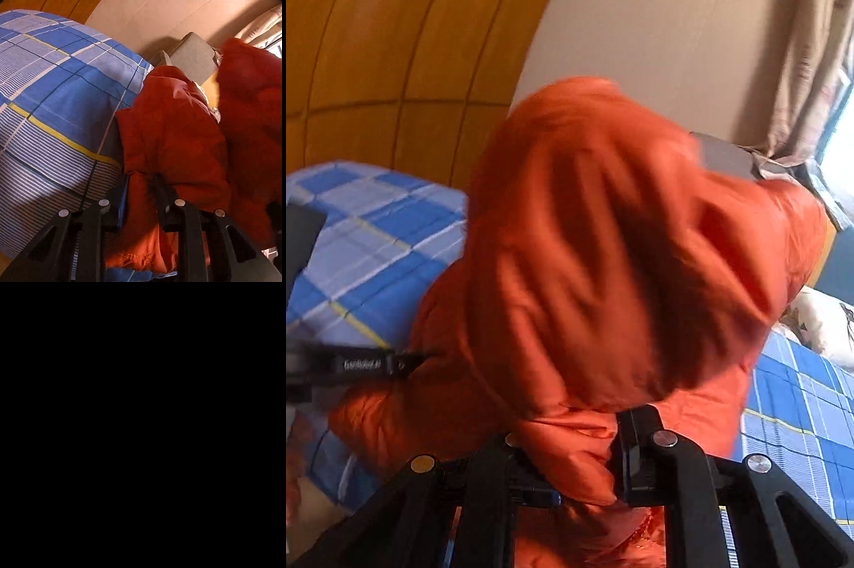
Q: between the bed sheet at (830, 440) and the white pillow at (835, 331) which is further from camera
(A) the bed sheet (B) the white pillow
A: B
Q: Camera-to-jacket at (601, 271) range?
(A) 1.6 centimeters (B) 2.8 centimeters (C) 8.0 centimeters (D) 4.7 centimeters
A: C
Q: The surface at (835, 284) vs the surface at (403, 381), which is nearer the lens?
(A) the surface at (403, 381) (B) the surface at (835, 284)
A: A
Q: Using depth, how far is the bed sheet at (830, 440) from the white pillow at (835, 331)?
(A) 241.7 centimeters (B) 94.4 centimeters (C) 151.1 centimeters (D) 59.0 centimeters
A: D
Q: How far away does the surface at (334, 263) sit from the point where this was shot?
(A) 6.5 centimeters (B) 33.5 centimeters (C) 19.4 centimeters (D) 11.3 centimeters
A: B
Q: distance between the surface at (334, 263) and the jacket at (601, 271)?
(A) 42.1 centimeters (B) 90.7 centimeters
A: A
